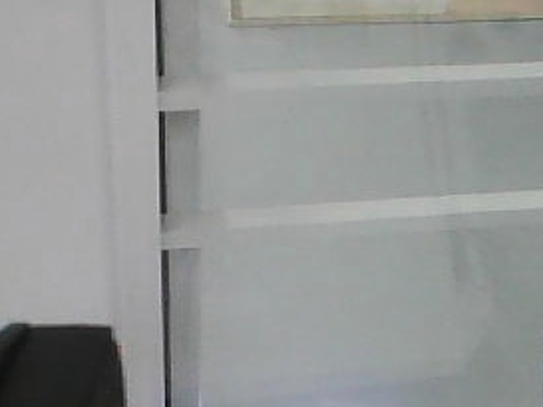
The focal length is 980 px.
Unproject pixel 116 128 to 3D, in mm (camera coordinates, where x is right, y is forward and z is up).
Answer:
(-58, 370, 28)

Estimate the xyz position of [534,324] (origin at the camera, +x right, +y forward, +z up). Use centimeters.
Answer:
(13.1, 48.6, -6.1)

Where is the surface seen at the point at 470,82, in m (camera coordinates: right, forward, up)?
(0.081, 0.394, 0.049)

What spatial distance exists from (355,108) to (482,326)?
0.494 feet

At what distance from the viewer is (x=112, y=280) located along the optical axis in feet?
1.336

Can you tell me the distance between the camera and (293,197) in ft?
1.377

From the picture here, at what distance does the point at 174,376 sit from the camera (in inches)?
17.47

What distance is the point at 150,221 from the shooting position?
395 mm

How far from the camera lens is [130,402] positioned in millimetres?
466

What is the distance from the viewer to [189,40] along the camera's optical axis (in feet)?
1.193

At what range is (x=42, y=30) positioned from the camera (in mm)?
344

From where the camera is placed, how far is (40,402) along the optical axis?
0.331 feet

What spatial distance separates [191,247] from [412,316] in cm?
12.8

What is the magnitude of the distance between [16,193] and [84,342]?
10.99 inches

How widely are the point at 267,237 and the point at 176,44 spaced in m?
0.096

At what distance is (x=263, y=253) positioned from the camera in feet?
1.448
